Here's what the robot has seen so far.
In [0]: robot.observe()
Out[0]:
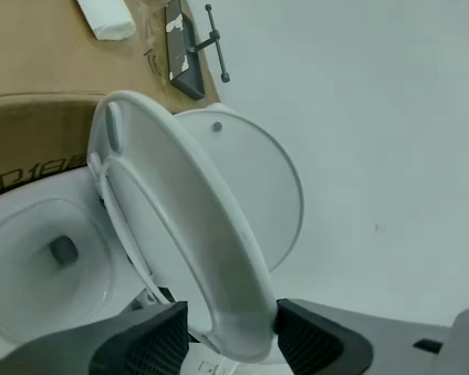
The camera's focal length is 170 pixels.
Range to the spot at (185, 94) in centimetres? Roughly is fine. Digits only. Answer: 33
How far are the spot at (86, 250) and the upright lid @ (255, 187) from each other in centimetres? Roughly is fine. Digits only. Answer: 49
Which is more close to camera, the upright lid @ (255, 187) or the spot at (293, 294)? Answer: upright lid @ (255, 187)
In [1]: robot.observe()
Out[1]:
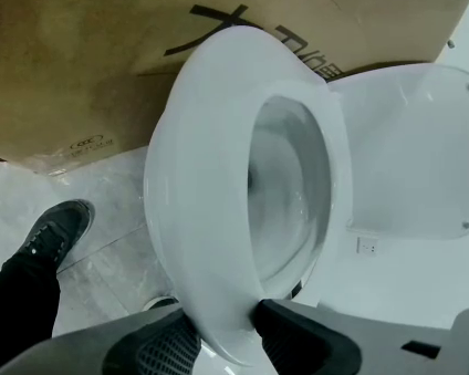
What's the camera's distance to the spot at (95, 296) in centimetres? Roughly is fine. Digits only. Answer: 33
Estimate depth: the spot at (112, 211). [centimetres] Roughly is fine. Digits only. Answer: 40
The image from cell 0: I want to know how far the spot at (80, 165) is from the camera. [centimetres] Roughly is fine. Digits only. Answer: 30
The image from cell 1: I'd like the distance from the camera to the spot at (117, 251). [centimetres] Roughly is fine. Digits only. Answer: 40
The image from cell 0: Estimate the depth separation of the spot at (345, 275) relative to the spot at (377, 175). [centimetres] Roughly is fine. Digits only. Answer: 8
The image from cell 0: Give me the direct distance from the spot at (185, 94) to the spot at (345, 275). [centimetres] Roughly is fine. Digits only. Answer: 71
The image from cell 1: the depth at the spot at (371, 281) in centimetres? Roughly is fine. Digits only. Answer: 56
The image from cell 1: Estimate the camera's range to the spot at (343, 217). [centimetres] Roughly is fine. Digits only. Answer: 35
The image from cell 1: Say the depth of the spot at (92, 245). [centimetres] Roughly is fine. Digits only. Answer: 36
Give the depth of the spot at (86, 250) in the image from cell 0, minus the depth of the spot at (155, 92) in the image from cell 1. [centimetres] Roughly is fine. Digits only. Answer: 14
